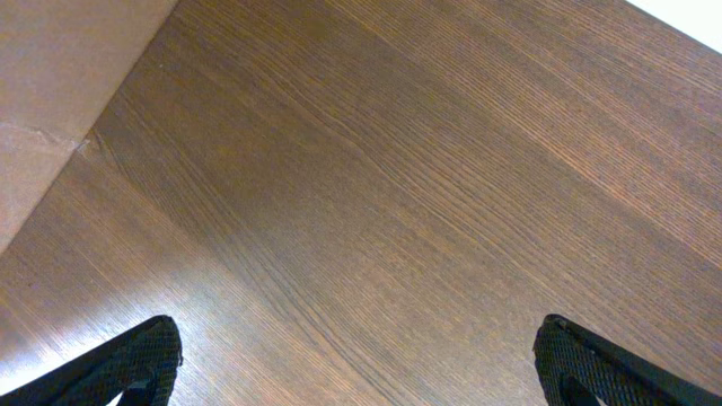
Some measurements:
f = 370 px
Estimate the distance that separates pixel <412, 112> and pixel <311, 376>. (Unit: cm) Answer: 27.6
Pixel <539, 218> is how far from the camera in cm? Answer: 33.1
Depth of pixel <692, 257> from the viewer in cm? Answer: 30.7
